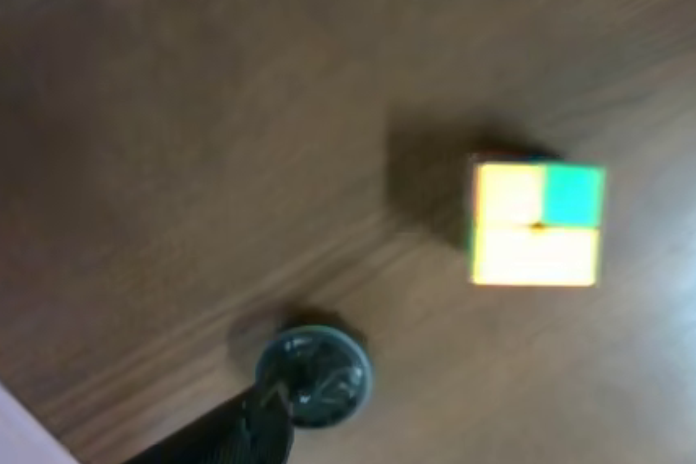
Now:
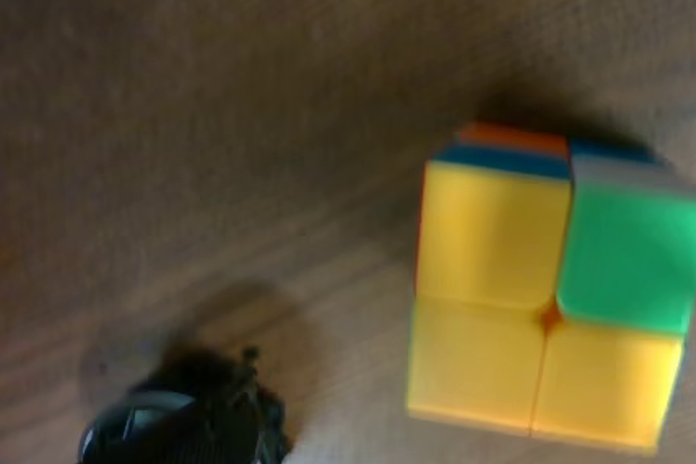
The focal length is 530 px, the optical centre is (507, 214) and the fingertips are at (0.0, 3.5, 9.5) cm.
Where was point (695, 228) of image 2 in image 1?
[598, 180]
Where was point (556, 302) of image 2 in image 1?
[540, 218]
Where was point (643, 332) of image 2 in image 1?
[580, 228]
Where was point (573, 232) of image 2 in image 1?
[544, 186]
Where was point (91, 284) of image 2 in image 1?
[240, 274]
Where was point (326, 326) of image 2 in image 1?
[393, 280]
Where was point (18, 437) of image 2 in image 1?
[179, 393]
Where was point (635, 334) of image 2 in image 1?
[576, 230]
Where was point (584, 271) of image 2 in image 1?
[551, 203]
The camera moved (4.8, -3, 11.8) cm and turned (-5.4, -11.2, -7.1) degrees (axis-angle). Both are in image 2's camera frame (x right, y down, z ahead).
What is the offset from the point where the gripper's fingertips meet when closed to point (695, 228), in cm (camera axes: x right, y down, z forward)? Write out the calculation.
In image 1: (598, 180)
Lens distortion: small
Without the rotation = (598, 180) rotated by (5.4, 11.2, 7.1) degrees = (718, 145)
Parallax in y = 145 - 228 = -83 px
Pixels from centre = 145 - 214 = -69 px
Depth = (focal length × move down - pixels from centre × move ahead) / parallax = (530 × (-3) - (-69) × 11.8) / (-83) = (-1590 - (-814.2)) / (-83) = -775.8 / (-83) = 9.3 cm
Right of the camera = (x - centre x) × depth / focal length = (695 - 507) × 9.3 / 530 = 3.3 cm
Down from the camera = (y - centre y) × depth / focal length = (228 - 214) × 9.3 / 530 = 0.2 cm
Offset = (right, down, depth) - fingertips = (3.3, 0.2, 9.3) - (0.0, 3.5, 9.5) = (3.3, -3.3, -0.2) cm
Between the fingers? no
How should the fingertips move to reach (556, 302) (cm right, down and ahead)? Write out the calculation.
In image 1: (540, 218)
Lens distortion: small
Without the rotation = (540, 218) rotated by (5.4, 11.2, 7.1) degrees = (649, 178)
Parallax in y = 178 - 302 = -124 px
Pixels from centre = 178 - 214 = -36 px
Depth = (focal length × move down - pixels from centre × move ahead) / parallax = (530 × (-3) - (-36) × 11.8) / (-124) = (-1590 - (-424.8)) / (-124) = -1165.2 / (-124) = 9.4 cm
Right of the camera = (x - centre x) × depth / focal length = (556 - 507) × 9.4 / 530 = 0.9 cm
Down from the camera = (y - centre y) × depth / focal length = (302 - 214) × 9.4 / 530 = 1.6 cm
Offset = (right, down, depth) - fingertips = (0.9, 1.6, 9.4) - (0.0, 3.5, 9.5) = (0.9, -1.9, -0.1) cm
Between the fingers? no
